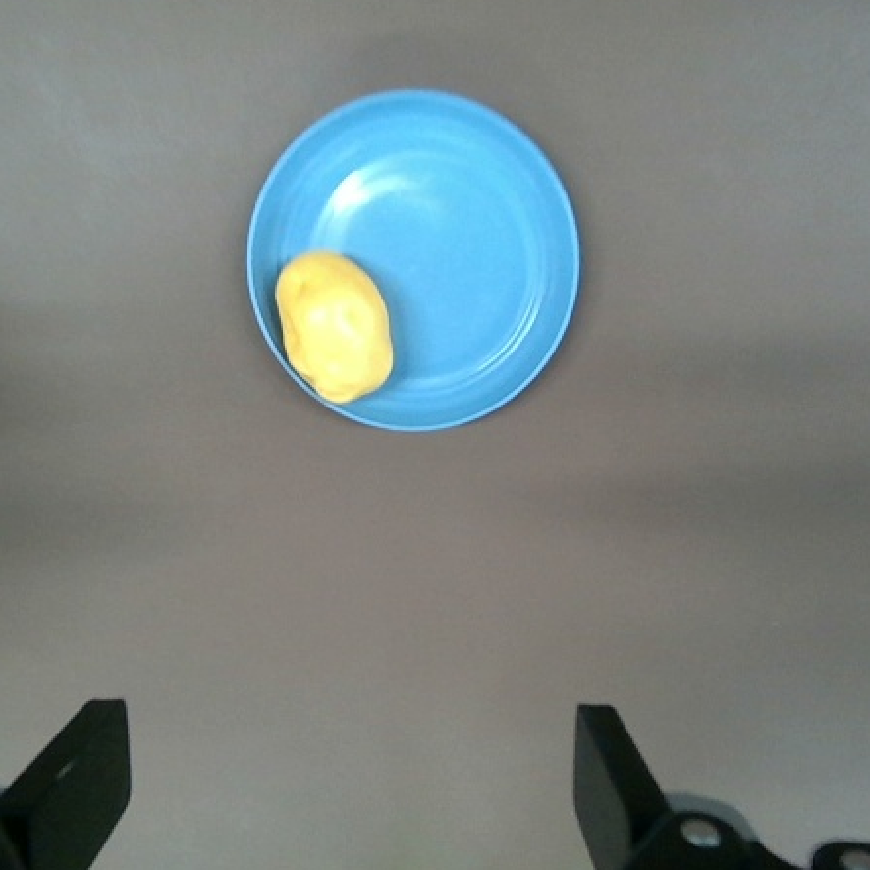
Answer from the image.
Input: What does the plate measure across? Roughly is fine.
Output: 0.20 m.
